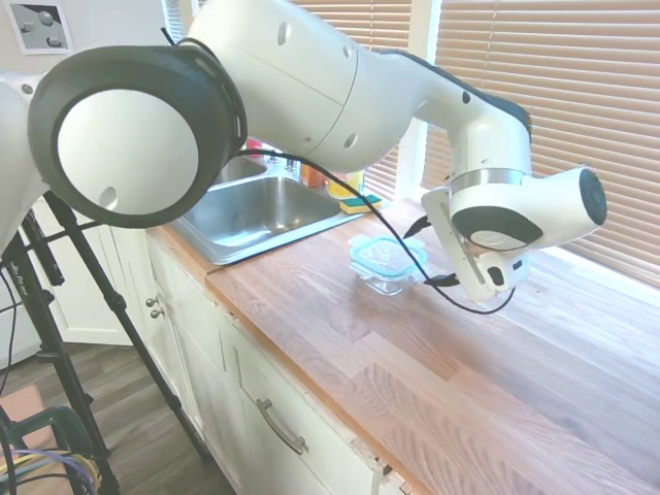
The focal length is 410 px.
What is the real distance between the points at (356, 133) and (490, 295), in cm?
40.7
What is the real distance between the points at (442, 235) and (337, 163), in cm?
37.9
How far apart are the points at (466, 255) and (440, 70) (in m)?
0.307
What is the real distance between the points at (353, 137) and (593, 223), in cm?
31.3
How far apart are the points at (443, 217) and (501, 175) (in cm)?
19.6
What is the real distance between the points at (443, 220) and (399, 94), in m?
0.355
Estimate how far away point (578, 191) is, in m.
0.442
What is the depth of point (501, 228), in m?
0.449
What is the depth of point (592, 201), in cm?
44.4
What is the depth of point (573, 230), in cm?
46.4
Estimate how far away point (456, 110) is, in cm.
45.0
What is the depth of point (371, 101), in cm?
30.1
